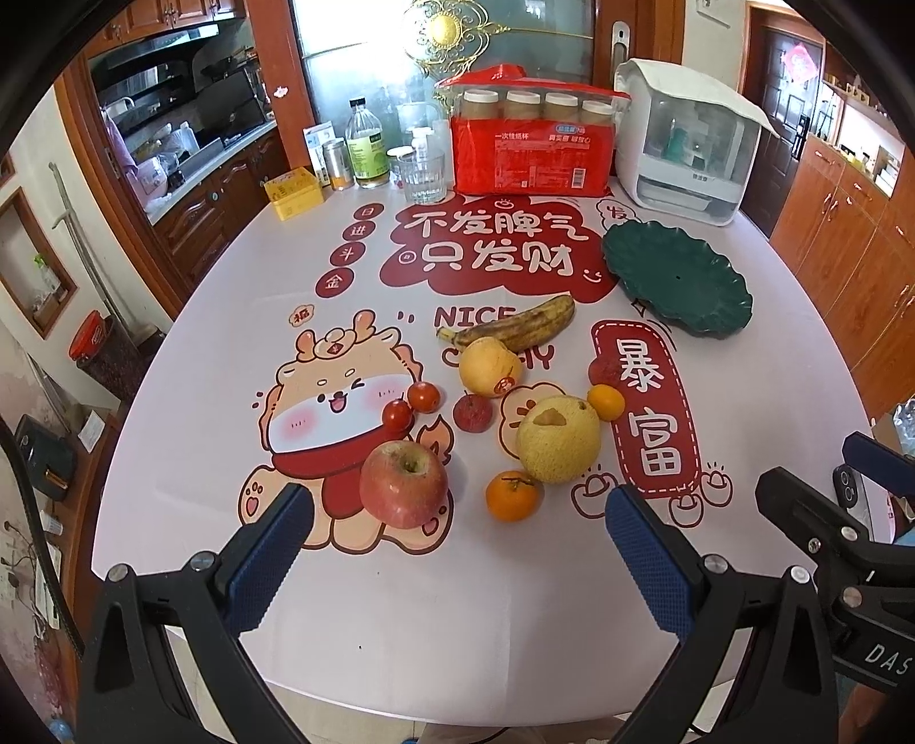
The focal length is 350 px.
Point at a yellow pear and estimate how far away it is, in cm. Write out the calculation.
Pixel: (558, 439)
Opposite edges: (529, 474), (590, 405)
Size in pixels = √((590 − 529)² + (474 − 405)²) = 92 px
Physical size ≈ 7.0 cm
Distance from the camera = focal length × physical size ÷ size in pixels = 350 × 7.0 ÷ 92 = 26.6 cm
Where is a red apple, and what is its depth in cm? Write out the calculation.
Pixel: (404, 484)
Opposite edges: (365, 460), (439, 507)
Size in pixels = √((439 − 365)² + (507 − 460)²) = 88 px
Physical size ≈ 6.3 cm
Distance from the camera = focal length × physical size ÷ size in pixels = 350 × 6.3 ÷ 88 = 25.1 cm
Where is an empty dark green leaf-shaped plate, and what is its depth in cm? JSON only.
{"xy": [678, 278], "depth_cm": 40.8}
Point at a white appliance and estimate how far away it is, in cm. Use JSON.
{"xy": [684, 141], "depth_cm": 40.3}
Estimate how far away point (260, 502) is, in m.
0.283
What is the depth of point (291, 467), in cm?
30.3
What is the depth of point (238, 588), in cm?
6.1
